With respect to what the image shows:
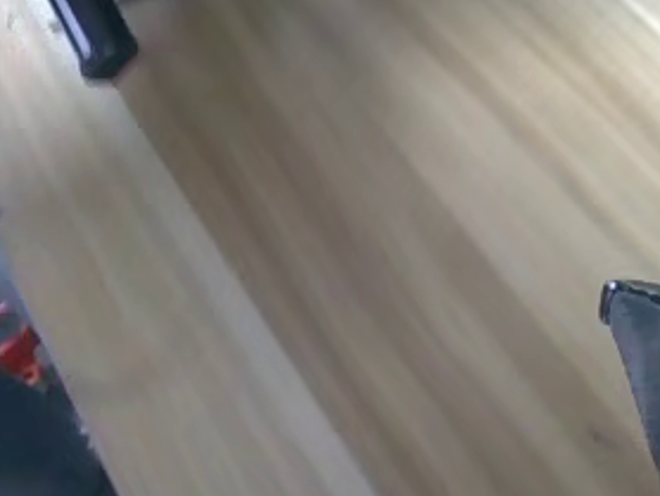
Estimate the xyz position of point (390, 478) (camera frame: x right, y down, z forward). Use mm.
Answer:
(14, 57, 234)

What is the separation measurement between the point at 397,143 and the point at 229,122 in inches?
2.06

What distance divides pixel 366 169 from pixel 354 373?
60mm

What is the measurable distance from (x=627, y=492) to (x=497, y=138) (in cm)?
9.9

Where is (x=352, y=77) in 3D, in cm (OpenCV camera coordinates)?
(0.6, -5.1, 28.4)

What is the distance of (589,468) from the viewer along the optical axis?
0.230m

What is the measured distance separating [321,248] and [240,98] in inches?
2.28

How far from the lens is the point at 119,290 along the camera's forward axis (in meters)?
0.270

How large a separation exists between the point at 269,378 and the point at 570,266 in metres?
0.083

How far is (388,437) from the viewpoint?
0.783 feet

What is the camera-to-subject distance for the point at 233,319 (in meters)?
0.259

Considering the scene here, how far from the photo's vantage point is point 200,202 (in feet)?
0.910

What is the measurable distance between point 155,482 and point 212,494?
0.016m

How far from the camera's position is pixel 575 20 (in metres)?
0.280

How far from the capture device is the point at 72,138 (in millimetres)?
293

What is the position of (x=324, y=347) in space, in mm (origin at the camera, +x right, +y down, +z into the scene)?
(-2, 26, 252)

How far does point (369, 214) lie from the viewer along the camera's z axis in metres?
0.266

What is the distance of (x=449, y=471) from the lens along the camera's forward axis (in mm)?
233
